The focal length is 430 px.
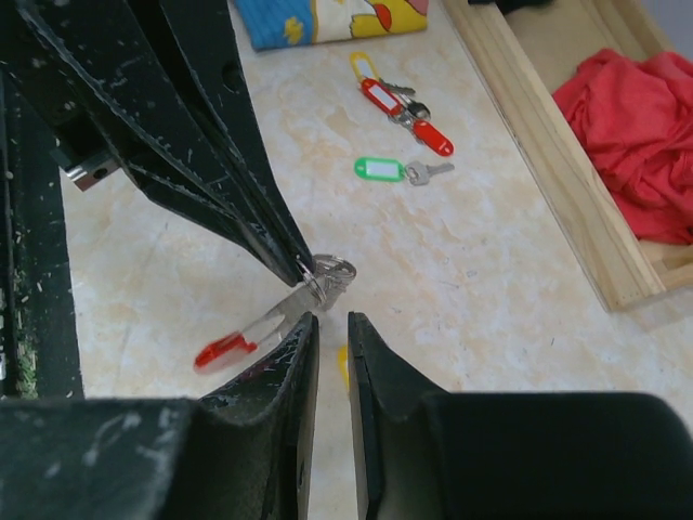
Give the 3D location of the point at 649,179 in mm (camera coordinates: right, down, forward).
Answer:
(285, -79, 395)

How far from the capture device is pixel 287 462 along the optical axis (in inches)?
2.40

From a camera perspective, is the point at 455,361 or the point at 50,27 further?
the point at 455,361

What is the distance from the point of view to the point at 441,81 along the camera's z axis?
46.1 cm

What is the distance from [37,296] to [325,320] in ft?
0.694

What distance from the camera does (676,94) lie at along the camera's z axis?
1.283 ft

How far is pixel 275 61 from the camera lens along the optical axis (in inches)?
16.60

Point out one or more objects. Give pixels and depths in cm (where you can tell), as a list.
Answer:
- ring [325, 271]
- green-tagged key [381, 168]: 39.5 cm

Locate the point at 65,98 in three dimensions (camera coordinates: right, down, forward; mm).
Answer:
(-87, -51, 130)

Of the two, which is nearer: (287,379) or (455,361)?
(287,379)

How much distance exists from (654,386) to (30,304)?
20.15 inches

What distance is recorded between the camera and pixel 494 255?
0.388 m

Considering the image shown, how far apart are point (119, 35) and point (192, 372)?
9.28 inches

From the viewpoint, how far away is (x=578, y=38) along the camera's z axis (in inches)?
21.24

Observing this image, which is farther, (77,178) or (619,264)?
(619,264)

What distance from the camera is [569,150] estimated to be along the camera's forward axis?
39.0cm

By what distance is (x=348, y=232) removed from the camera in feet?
1.195

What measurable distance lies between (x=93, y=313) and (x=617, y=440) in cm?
33.0
